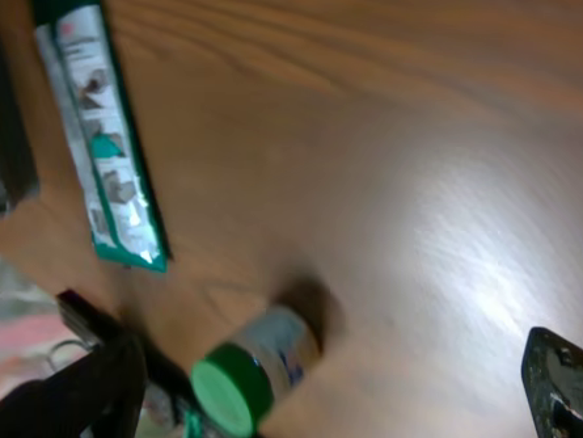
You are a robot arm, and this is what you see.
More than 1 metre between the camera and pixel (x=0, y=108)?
Nope.
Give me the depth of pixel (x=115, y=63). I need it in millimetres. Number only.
400
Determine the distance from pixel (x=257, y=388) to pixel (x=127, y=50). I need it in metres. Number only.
0.304
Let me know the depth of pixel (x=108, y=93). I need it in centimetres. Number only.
40.3
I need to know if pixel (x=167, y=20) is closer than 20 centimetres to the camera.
Nope.
